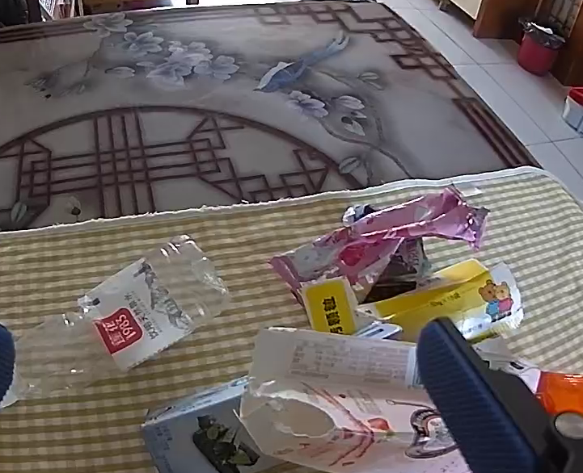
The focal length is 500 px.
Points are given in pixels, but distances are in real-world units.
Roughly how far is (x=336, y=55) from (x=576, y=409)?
50.7cm

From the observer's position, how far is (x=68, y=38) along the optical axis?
569 millimetres

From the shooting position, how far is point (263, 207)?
42.5cm

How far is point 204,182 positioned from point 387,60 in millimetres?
337

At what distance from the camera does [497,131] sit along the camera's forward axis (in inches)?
22.01

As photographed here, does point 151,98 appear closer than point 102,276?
No

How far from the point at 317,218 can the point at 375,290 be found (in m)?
0.09

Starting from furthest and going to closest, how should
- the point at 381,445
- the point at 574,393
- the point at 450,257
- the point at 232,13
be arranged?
the point at 232,13 → the point at 450,257 → the point at 574,393 → the point at 381,445

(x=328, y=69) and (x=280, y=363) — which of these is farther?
(x=328, y=69)

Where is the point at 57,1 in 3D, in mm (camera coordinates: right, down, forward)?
(-605, -618, 1101)

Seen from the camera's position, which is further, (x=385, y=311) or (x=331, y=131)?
(x=331, y=131)

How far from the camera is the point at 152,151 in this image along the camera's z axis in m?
0.45

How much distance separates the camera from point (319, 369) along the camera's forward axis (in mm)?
226

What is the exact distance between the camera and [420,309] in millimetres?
303

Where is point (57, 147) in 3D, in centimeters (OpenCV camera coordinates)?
(-22.4, -8.4, 43.8)

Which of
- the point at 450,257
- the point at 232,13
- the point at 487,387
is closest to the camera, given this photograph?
the point at 487,387

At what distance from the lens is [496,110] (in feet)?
6.60

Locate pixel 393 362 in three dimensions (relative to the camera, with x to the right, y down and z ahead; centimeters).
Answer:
(4.9, 5.9, 22.7)

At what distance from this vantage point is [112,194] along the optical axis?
0.41m

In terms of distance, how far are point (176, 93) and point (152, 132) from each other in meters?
0.07

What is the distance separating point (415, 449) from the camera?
0.21 metres

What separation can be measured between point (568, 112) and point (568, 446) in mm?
2424

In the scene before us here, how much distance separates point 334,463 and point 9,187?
36.3 centimetres
